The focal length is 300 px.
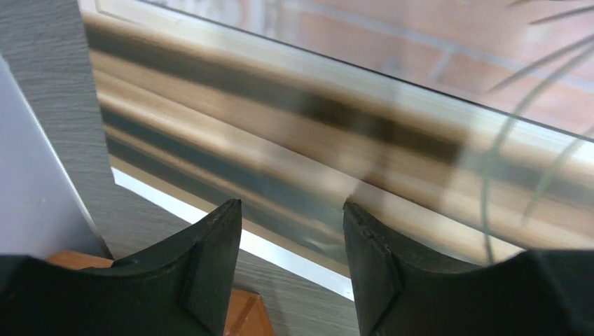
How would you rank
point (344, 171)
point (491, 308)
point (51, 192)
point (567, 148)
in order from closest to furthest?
point (491, 308) → point (567, 148) → point (344, 171) → point (51, 192)

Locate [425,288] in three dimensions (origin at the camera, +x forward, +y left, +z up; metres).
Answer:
(0.057, -0.025, -0.023)

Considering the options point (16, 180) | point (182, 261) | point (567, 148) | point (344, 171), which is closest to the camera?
point (182, 261)

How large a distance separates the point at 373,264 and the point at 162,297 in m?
0.061

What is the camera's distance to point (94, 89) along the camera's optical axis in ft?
0.601

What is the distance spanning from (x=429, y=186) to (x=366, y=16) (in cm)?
7.4

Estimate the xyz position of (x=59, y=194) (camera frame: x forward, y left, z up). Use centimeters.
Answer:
(32.3, 25.7, -2.6)

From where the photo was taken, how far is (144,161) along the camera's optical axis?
0.198 meters

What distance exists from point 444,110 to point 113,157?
0.684 ft

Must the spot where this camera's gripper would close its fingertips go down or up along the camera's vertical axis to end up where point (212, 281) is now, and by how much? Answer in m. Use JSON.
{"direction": "down", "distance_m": 0.019}

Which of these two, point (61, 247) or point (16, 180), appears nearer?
point (16, 180)

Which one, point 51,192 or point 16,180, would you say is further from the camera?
point 51,192

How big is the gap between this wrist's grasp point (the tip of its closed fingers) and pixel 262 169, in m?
0.028

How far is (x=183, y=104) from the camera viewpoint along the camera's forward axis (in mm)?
160

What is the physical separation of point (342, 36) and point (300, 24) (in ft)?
0.056

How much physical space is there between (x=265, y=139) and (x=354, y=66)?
57mm

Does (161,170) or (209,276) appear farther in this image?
(161,170)

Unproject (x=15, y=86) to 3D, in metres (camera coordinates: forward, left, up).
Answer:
(0.216, 0.203, 0.060)

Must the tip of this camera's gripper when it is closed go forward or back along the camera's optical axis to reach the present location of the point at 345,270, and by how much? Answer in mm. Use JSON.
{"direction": "forward", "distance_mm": 27}

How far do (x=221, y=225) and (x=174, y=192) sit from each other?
10.7 cm

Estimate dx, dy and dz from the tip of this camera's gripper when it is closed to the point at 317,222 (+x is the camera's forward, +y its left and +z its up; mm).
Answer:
(17, -14, -11)

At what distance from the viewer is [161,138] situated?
180 millimetres

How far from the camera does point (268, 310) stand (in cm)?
23.3

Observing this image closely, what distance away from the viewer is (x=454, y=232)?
0.136 meters

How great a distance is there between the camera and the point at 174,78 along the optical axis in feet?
0.506

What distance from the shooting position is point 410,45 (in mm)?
106

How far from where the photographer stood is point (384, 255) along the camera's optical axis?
0.083 metres
